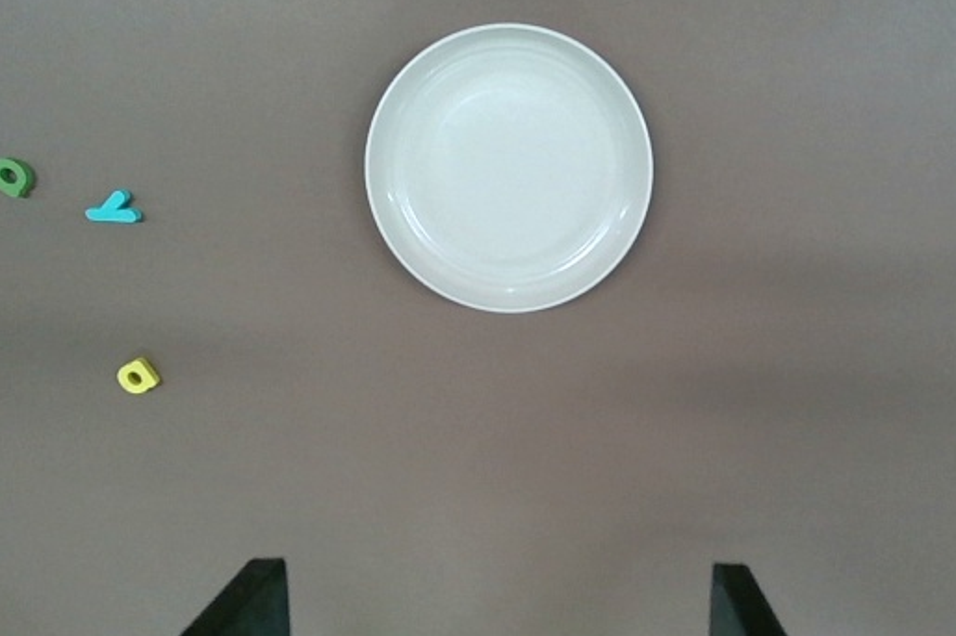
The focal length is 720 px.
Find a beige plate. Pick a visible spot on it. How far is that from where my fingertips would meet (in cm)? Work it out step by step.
Where the fingertips would meet: pixel (506, 579), depth ≈ 16.4 cm
Beige plate: pixel (507, 165), depth ≈ 51.3 cm
Forward = object depth - fingertip depth = 51.3 - 16.4 = 34.9 cm
Right of the fingertips ≈ -2.2 cm
Down from the fingertips ≈ -16.9 cm
Distance = √(forward² + right² + down²) = √(34.9² + (-2.2)² + (-16.9)²) = 38.8 cm
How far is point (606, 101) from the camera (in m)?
0.494
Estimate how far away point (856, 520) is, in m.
0.627
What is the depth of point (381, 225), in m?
0.503
